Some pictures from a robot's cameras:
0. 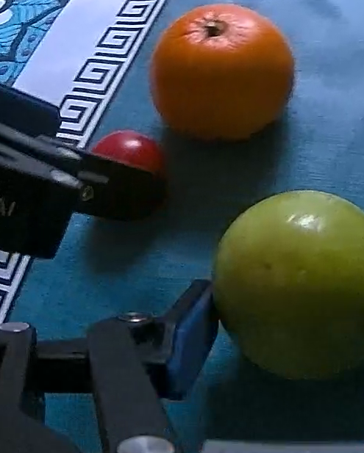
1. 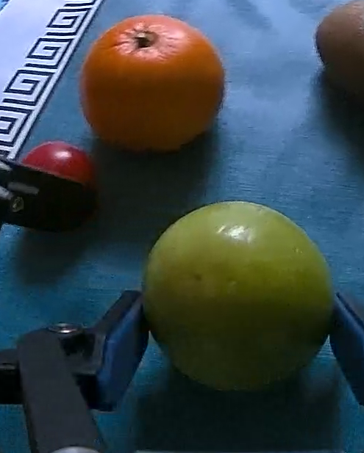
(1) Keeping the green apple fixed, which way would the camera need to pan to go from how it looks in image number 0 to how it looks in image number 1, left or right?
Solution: Right.
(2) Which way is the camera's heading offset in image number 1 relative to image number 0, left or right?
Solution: Right.
